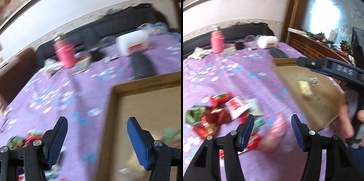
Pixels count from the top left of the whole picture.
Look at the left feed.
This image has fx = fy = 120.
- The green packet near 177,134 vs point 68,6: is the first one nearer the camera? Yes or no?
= Yes
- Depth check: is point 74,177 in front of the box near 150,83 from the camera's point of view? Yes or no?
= Yes
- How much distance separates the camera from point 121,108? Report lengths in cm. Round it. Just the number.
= 27
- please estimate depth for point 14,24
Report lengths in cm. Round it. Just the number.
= 158
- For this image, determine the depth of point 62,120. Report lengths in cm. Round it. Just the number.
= 11
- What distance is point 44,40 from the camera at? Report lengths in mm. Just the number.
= 1763
